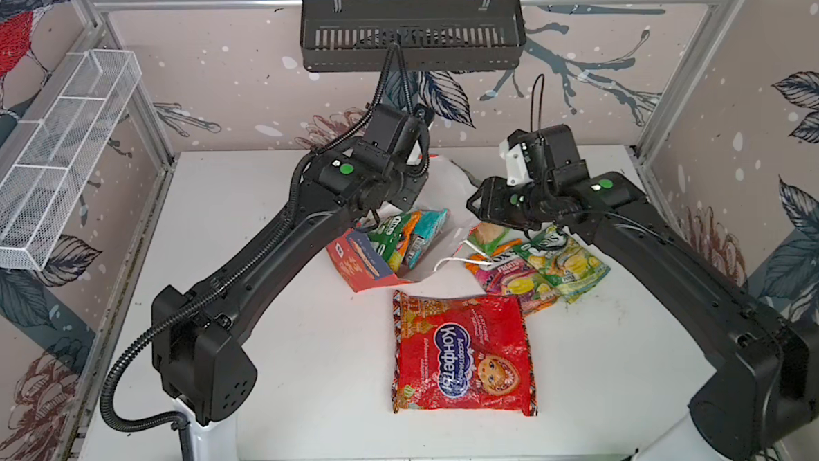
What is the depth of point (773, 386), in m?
0.430
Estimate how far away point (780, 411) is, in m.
0.459
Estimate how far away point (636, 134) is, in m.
1.232
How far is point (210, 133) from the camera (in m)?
1.231
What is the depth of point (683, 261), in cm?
50.6
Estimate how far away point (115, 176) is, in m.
1.080
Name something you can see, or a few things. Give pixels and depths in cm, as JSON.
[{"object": "red snack bag", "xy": [467, 351], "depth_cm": 85.3}, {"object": "white wire mesh shelf", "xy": [19, 222], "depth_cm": 71.8}, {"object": "black hanging basket", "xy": [331, 38], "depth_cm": 95.4}]
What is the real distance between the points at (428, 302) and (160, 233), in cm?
60.7
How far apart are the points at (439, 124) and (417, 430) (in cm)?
68.9
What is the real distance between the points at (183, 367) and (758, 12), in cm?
110.8
